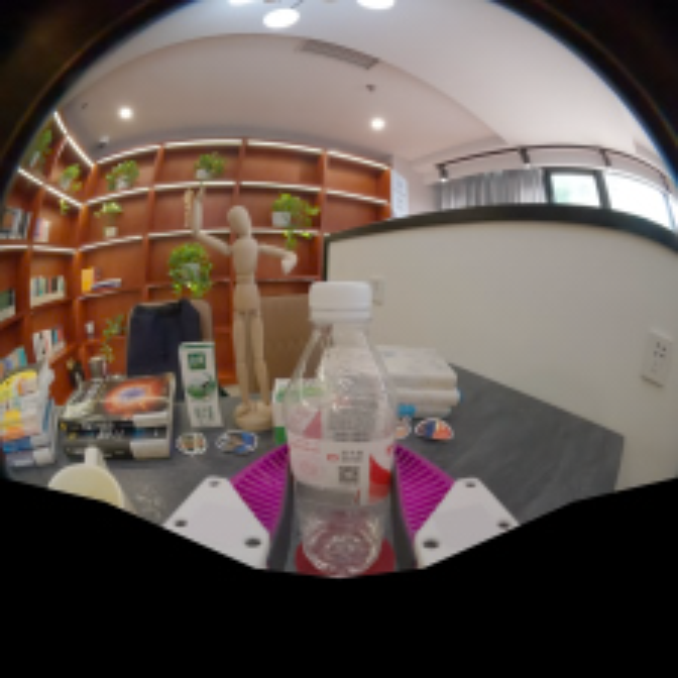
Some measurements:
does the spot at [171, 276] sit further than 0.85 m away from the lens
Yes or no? yes
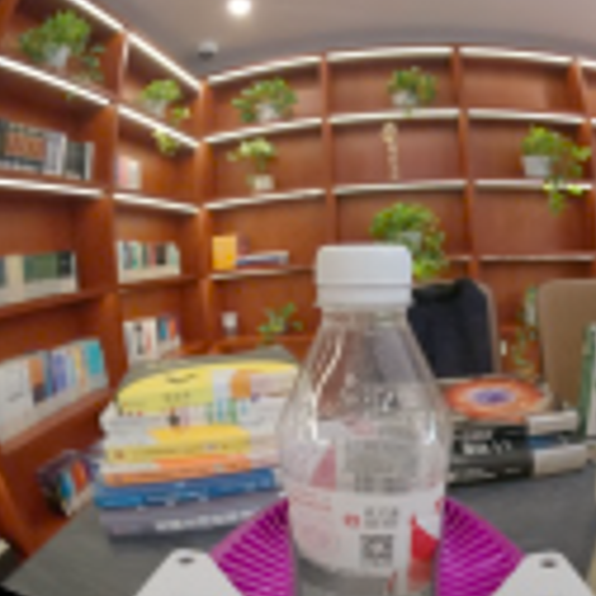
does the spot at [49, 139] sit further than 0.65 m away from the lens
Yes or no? yes
